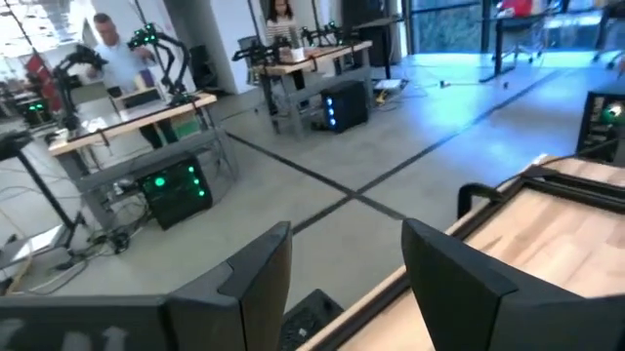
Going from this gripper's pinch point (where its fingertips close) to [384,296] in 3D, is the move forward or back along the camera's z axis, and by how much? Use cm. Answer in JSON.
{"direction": "forward", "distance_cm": 44.5}

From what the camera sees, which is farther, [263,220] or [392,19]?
[392,19]

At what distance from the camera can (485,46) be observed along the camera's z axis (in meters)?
4.641

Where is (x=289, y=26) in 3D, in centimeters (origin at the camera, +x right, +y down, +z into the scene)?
(-28.3, -164.5, 340.6)

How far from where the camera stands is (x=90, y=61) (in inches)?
103.59

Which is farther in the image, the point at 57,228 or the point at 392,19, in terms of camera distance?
the point at 392,19

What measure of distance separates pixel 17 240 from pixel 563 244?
356.5 cm

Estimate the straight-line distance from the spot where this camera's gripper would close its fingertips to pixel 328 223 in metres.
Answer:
2.099

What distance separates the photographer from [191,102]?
8.617 ft

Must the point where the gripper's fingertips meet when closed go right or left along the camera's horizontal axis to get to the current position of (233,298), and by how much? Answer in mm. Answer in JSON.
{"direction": "left", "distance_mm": 25}

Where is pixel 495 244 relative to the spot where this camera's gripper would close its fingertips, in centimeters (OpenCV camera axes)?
(34.7, 11.1, 51.4)

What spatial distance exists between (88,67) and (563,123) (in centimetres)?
426.1

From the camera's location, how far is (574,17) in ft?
11.699

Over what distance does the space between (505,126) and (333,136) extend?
170.4 cm

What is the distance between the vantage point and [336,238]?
80.05 inches

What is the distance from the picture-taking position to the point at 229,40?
5.359 metres

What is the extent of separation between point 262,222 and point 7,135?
1.873 metres

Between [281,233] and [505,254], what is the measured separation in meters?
0.637

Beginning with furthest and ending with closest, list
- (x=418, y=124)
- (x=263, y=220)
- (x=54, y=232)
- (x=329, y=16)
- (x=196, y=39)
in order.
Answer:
(x=196, y=39)
(x=329, y=16)
(x=418, y=124)
(x=54, y=232)
(x=263, y=220)

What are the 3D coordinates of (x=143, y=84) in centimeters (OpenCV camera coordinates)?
(-158.4, -86.8, 288.2)

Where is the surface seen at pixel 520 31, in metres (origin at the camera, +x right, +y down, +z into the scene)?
(2.767, -1.996, 4.240)

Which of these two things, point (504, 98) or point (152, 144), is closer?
point (152, 144)

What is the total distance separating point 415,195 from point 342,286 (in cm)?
94.9

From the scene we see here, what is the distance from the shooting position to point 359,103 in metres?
3.663

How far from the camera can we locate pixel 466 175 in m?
2.382

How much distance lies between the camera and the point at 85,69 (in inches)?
108.67

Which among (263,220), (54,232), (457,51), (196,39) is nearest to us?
(263,220)
